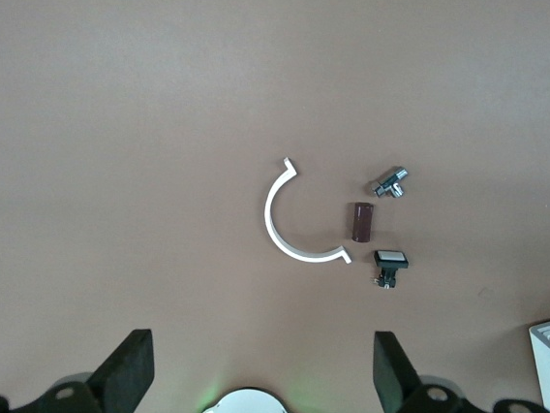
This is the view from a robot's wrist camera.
[request] What's the camera's distance to pixel x=124, y=278?
[reply] 669 mm
[request] Tell me which of pixel x=45, y=269 and pixel x=100, y=50 is more distant from the lens.
[reply] pixel x=45, y=269
[request] Range to pixel x=513, y=137?
[reply] 571 mm
[request] Does pixel x=332, y=391 or pixel x=406, y=374 sit farther from the camera?
[reply] pixel x=332, y=391
[request] Straight-line distance, pixel x=513, y=137 to pixel x=332, y=391?
[reply] 546 mm
